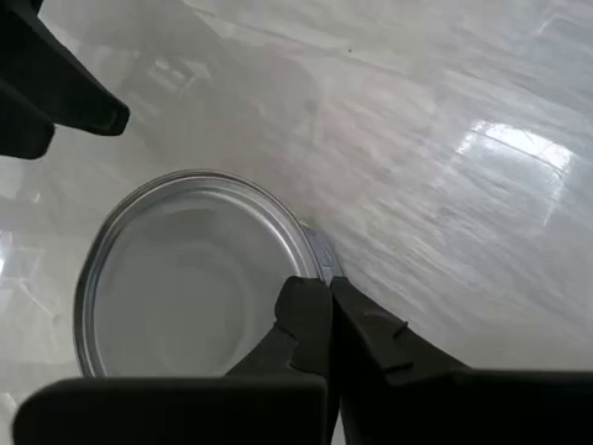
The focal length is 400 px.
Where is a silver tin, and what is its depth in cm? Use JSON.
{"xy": [200, 246], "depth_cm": 13.2}
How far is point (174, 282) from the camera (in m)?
0.134
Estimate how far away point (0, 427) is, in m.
0.201
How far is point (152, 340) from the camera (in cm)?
13.5
